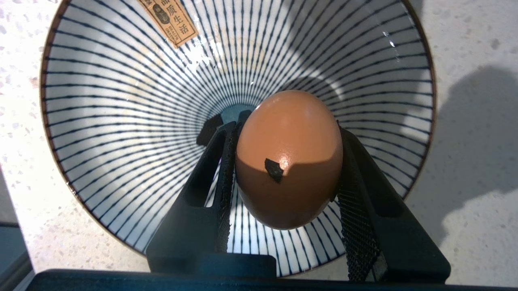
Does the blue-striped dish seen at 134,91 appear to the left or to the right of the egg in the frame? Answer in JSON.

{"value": "left"}

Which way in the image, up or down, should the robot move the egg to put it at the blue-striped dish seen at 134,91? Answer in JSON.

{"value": "up"}

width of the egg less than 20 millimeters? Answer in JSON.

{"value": false}

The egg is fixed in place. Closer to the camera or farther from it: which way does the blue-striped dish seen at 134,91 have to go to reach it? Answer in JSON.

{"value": "closer"}

